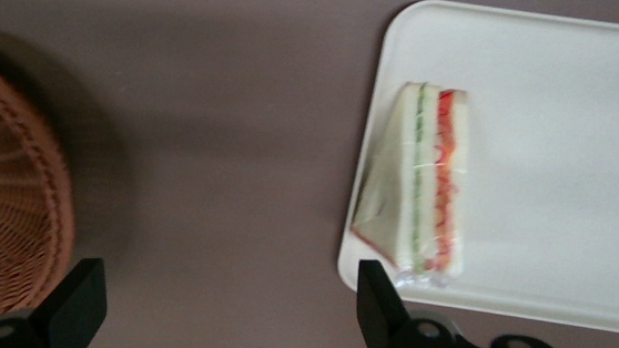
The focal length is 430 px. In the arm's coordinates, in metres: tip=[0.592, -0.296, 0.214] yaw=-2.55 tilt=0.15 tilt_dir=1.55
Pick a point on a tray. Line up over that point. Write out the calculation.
Tray: at (541, 166)
Spot straight below the gripper: (272, 118)
Gap right in the image ≈ 0.226 m
Gap up in the image ≈ -0.039 m
Image right, in the arm's axes = (cos(yaw), sin(yaw)) = (cos(-2.55), sin(-2.55)) = (-0.830, -0.558)
Image up, in the arm's axes = (-sin(yaw), cos(yaw)) = (0.558, -0.830)
Move = gap right × image right + gap up × image up = 0.226 × (-0.830, -0.558) + (-0.039) × (0.558, -0.830) = (-0.209, -0.094) m
Goal = tip + move = (0.592, -0.296) + (-0.209, -0.094) = (0.383, -0.390) m
Length of the move = √((-0.209)² + (-0.094)²) = 0.229 m
Lined up already (within 0.02 m)? 0.229 ≥ 0.02, so no
